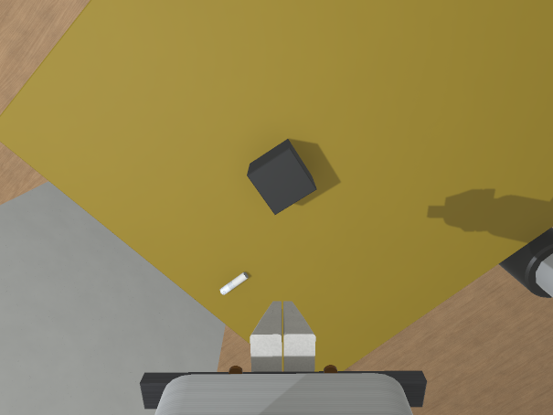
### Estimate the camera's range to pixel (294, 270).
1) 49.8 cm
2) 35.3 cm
1

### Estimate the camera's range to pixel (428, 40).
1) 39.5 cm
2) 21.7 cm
1

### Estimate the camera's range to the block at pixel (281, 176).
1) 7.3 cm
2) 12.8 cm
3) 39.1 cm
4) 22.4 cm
3

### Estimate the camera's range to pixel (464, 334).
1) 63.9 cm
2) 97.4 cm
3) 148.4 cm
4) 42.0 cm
3

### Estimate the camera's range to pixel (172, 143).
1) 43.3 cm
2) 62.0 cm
1

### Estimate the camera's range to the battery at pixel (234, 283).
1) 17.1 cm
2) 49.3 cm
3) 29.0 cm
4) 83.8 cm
2

